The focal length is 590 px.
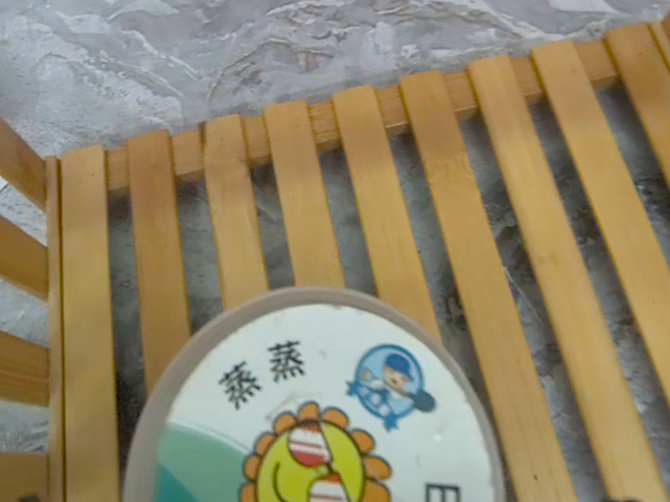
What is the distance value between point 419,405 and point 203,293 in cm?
13.8

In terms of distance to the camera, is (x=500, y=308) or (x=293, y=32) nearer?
(x=500, y=308)

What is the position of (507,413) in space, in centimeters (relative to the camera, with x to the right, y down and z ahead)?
(5.9, 5.2, 21.3)

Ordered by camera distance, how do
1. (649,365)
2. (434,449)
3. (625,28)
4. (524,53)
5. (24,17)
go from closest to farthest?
1. (434,449)
2. (649,365)
3. (625,28)
4. (524,53)
5. (24,17)

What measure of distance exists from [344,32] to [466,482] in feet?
0.705

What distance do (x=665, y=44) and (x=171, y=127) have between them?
8.75 inches

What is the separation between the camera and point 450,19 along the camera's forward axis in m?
0.283

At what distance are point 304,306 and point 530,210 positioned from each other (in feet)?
0.415

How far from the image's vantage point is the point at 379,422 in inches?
5.19

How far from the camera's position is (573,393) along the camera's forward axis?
0.216 m

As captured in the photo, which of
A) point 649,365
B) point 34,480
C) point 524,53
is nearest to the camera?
point 34,480

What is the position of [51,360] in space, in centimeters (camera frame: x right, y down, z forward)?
(-10.9, 3.8, 22.6)

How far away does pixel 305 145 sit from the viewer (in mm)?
247

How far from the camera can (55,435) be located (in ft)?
0.716

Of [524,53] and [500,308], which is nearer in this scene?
[500,308]

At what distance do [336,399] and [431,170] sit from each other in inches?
5.05

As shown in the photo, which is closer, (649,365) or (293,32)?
(649,365)

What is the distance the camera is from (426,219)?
253 mm

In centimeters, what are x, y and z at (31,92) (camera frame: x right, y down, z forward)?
(-15.3, -7.5, 28.4)

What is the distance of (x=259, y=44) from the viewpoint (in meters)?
0.285

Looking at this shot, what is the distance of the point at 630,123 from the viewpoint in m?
0.257

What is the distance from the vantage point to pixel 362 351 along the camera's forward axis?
5.36 inches

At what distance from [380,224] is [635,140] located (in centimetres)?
11.9
